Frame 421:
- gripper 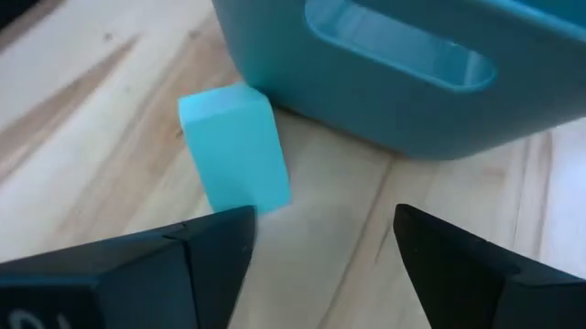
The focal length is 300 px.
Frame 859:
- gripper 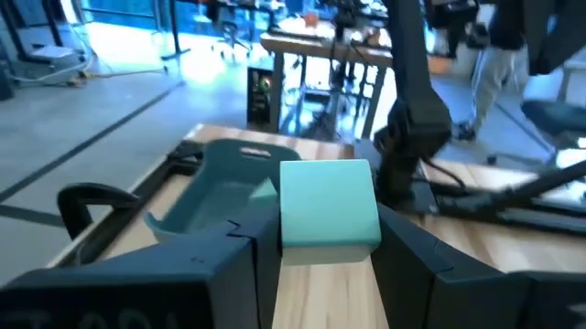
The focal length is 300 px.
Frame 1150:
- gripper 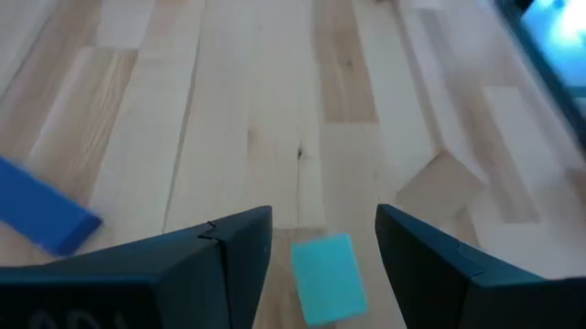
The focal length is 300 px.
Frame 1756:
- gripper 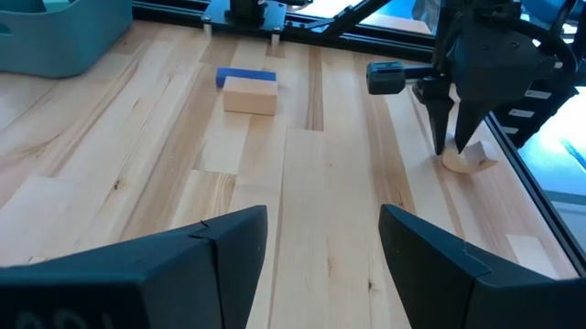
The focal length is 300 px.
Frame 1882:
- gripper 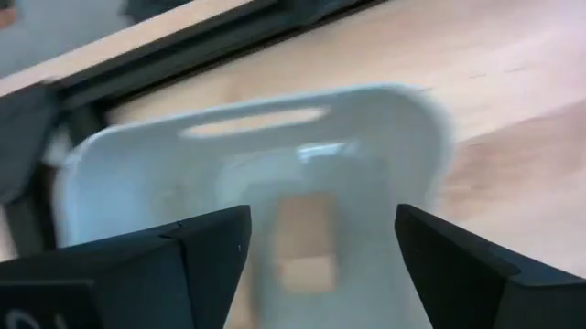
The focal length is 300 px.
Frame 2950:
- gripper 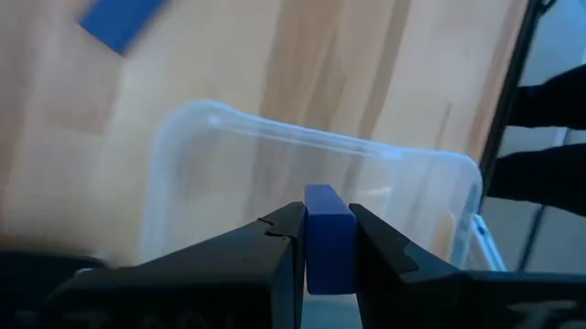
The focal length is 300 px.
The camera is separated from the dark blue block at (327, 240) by 83mm.
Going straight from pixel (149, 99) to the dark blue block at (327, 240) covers 170mm.
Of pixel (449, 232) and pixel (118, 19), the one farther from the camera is pixel (449, 232).
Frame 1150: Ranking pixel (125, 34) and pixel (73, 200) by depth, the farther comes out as pixel (125, 34).
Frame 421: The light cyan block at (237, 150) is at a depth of 103mm.
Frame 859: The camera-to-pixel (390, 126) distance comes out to 425mm.
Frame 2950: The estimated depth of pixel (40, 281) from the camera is 177mm.
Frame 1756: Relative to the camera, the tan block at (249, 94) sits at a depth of 337mm.
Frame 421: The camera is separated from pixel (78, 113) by 116mm.
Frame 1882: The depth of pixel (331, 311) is 175mm.
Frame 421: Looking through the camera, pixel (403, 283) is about 107mm away.
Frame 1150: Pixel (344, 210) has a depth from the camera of 172mm.
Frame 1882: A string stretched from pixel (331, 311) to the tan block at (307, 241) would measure 44mm.
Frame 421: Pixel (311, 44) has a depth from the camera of 81mm.
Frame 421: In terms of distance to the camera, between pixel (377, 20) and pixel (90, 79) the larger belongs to pixel (377, 20).
